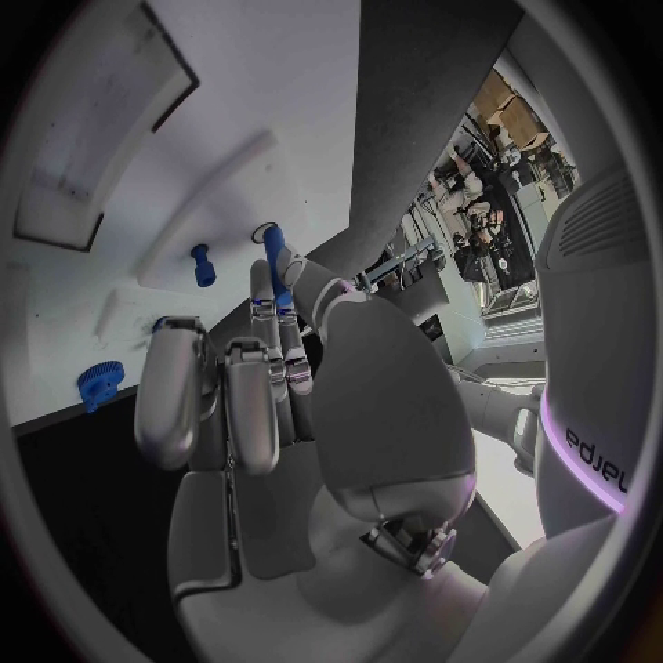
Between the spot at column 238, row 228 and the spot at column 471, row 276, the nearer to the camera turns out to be the spot at column 238, row 228.
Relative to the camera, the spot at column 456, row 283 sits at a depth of 2.68 m.
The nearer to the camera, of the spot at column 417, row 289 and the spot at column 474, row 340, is the spot at column 417, row 289.
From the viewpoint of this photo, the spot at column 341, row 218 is 0.20 m away.
